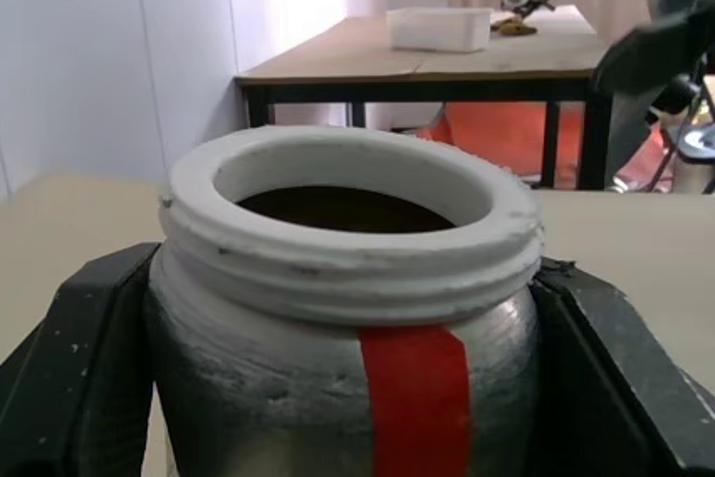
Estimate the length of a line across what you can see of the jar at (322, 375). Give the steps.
Physical span ≈ 4.4 cm
Edge pixels: (153, 375), (539, 375)
Apparent span = 539 - 153 = 386 px
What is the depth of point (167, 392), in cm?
7.8
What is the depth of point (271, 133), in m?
0.088
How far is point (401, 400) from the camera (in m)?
0.064
